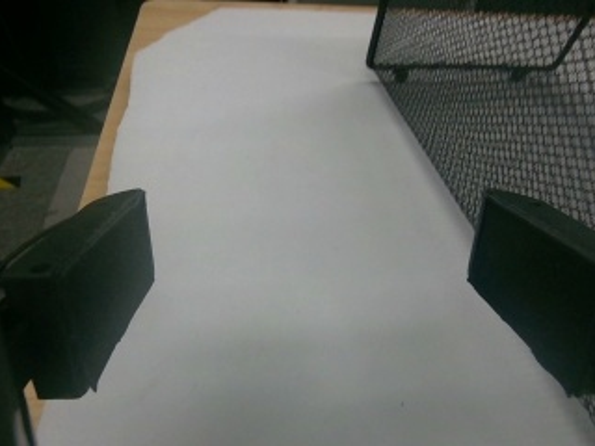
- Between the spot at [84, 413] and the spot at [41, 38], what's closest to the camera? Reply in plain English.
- The spot at [84, 413] sits closer.
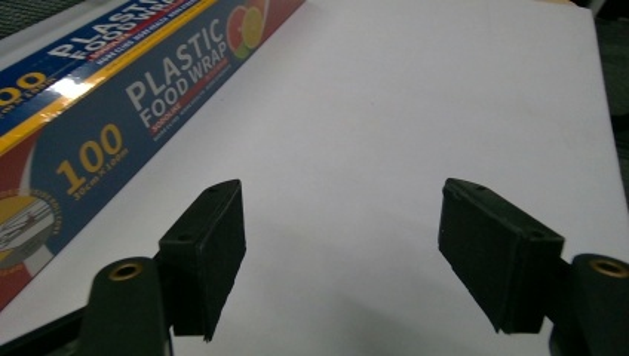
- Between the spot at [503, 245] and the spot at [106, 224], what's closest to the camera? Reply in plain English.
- The spot at [503, 245] sits closer.
